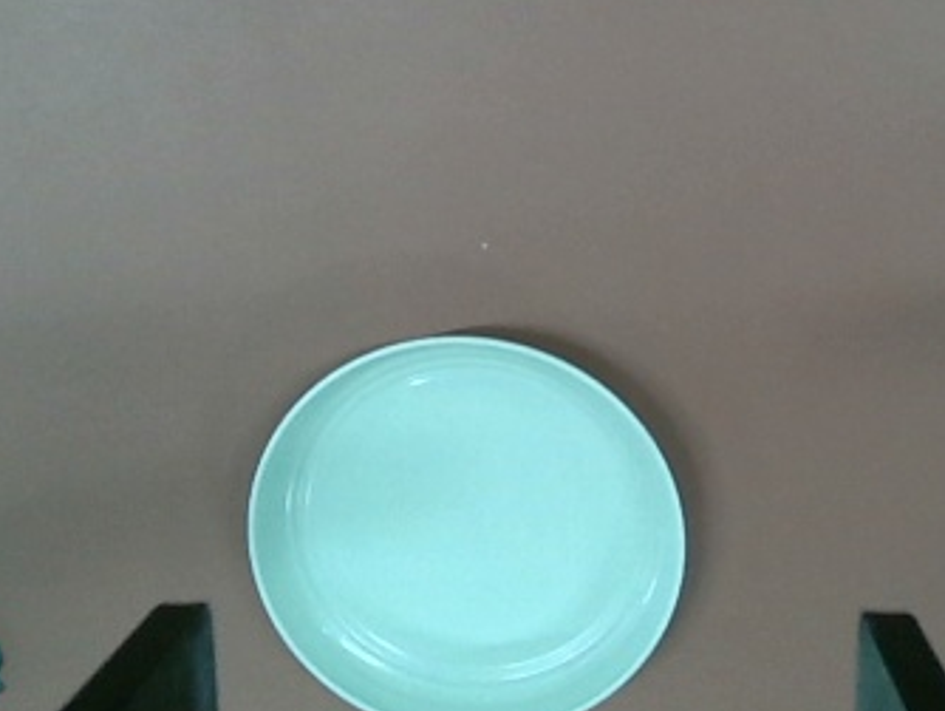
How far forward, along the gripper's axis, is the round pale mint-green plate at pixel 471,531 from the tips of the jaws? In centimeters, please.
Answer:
33.8 centimeters.
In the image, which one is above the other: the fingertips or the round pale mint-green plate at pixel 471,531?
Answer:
The round pale mint-green plate at pixel 471,531.
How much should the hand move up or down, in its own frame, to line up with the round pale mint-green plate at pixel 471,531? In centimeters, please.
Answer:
11.8 centimeters down.
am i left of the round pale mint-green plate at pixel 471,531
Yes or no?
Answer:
No.
